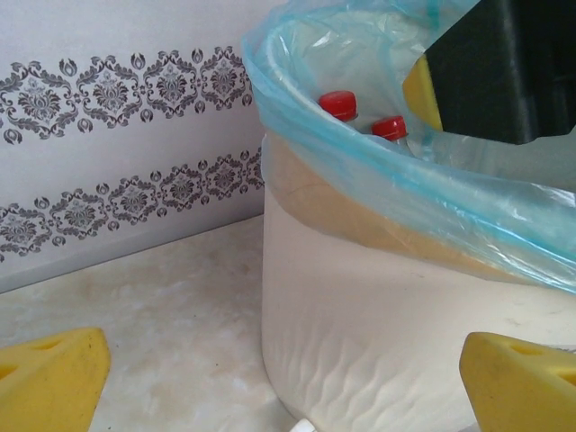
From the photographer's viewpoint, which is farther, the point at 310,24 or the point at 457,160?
the point at 457,160

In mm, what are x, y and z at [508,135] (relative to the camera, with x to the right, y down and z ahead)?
(92, -34, 141)

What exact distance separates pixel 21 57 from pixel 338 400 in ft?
1.194

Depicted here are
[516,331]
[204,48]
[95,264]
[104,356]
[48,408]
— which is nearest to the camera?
[48,408]

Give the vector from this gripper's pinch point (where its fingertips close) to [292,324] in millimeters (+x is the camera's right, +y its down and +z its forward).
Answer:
(7, 36, 144)

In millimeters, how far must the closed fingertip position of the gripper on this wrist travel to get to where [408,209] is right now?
57

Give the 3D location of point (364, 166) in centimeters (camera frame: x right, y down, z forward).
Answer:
(2.7, -1.8, 11.8)

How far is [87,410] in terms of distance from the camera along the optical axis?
86mm

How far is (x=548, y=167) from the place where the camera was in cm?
27.5

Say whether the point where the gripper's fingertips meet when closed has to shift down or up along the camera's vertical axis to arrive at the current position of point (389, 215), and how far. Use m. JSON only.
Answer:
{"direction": "up", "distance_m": 0.035}

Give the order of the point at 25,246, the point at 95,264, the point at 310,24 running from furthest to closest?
1. the point at 95,264
2. the point at 25,246
3. the point at 310,24

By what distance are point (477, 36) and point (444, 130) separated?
40 millimetres

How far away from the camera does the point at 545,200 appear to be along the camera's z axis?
101 millimetres

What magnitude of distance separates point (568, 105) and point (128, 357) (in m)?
0.390

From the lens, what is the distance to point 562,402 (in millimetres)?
63

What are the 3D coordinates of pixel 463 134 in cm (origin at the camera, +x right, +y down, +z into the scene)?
(8.1, -3.7, 15.6)

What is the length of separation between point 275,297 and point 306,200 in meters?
0.130

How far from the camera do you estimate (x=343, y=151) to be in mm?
122

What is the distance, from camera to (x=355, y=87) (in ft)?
0.964

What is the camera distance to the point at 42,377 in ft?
0.228

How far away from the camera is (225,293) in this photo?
424mm

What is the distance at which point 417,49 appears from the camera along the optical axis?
0.292 metres

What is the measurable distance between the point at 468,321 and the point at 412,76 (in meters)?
0.113

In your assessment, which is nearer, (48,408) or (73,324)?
(48,408)

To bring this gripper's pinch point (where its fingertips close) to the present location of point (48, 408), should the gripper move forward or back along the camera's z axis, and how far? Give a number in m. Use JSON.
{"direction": "back", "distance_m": 0.022}

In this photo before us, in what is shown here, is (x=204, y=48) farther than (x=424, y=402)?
Yes

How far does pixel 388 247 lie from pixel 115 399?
1.045 ft
